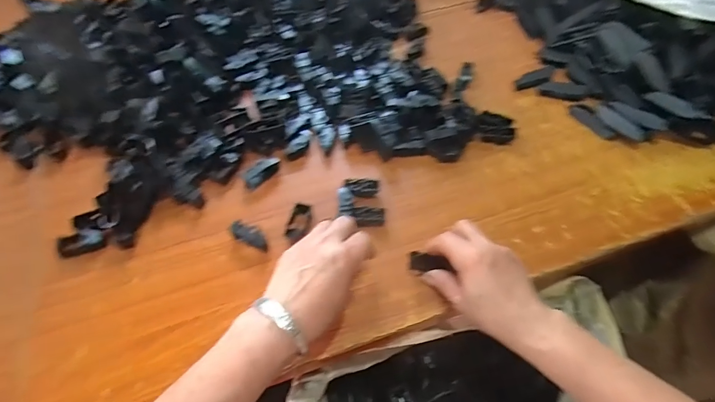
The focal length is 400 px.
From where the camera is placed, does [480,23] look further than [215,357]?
Yes

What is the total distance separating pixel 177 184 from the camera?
0.501 m

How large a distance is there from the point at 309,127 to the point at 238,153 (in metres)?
0.101

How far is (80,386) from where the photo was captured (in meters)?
0.385

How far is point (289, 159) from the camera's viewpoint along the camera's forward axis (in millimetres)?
539

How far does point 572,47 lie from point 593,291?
0.366 metres

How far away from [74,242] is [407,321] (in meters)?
0.384

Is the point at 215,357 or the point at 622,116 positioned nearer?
the point at 215,357

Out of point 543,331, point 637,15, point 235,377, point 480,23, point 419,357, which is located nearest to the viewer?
point 235,377

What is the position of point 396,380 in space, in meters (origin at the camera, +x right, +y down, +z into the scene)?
(0.047, 0.213, 0.475)

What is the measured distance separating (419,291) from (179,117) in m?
0.393

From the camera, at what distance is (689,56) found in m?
0.522

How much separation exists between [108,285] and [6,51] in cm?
37.2

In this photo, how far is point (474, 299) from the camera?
377 millimetres

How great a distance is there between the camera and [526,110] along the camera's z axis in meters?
0.569

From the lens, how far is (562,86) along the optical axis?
0.597 meters

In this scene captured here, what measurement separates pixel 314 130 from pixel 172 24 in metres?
0.282

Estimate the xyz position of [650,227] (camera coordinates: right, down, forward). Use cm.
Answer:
(34.1, 3.1, 46.2)

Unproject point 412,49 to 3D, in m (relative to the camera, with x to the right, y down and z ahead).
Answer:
(0.089, -0.244, 0.646)

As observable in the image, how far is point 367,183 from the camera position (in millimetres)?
496

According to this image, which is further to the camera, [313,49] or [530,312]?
[313,49]

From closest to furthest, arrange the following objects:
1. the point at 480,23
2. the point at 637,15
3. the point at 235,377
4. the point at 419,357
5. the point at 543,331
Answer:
the point at 235,377
the point at 543,331
the point at 419,357
the point at 637,15
the point at 480,23

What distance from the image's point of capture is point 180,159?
0.515 meters
